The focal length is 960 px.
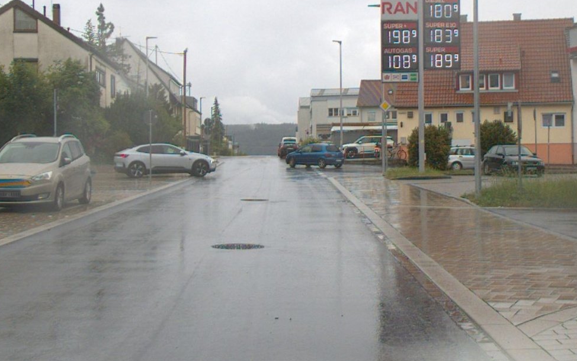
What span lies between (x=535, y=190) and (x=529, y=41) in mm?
45567

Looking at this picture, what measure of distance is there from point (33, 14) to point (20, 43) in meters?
1.87

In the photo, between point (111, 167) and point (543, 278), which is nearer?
point (543, 278)

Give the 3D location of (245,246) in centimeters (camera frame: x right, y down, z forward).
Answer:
(-67, 97, 1501)

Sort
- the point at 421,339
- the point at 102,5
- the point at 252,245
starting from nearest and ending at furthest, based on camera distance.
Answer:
the point at 421,339 → the point at 252,245 → the point at 102,5

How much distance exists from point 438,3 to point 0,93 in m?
26.1

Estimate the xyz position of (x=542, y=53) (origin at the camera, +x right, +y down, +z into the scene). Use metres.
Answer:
(17.58, -8.37, 65.48)

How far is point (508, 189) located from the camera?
2377 centimetres

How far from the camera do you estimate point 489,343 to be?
7588 millimetres

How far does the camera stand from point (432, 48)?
1612 inches

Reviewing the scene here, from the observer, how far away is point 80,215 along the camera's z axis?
65.7 feet

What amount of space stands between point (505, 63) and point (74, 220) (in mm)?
49907

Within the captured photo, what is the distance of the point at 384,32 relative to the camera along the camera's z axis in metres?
41.0

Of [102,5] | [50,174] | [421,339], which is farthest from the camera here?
[102,5]

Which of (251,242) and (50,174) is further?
(50,174)

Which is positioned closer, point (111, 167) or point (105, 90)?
point (111, 167)

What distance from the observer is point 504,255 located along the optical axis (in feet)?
42.5

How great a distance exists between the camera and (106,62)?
214 feet

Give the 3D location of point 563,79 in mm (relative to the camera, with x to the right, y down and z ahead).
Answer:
(18621, -6494, 63960)

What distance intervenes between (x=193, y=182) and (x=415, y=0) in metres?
13.4

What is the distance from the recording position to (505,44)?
66.4m

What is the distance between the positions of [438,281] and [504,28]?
2326 inches

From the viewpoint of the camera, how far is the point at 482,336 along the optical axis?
7780 mm
